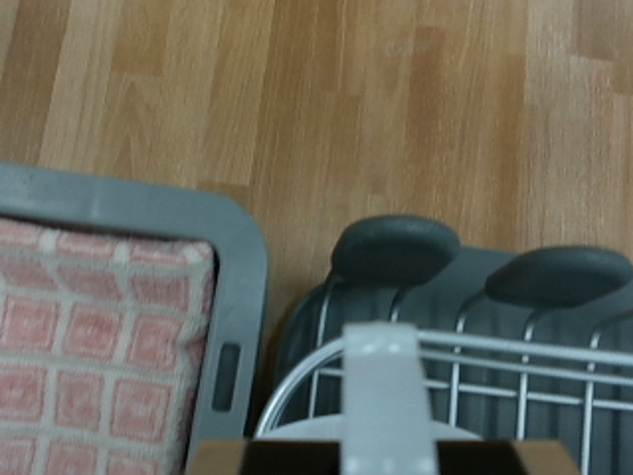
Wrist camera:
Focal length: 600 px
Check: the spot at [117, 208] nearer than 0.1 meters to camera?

Nope.

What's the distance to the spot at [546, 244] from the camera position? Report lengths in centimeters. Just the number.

33.4

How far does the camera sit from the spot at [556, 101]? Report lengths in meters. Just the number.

0.350

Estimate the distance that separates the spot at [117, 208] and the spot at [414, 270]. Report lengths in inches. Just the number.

4.0

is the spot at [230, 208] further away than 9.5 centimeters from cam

Yep.

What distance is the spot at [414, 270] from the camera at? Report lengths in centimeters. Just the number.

20.9

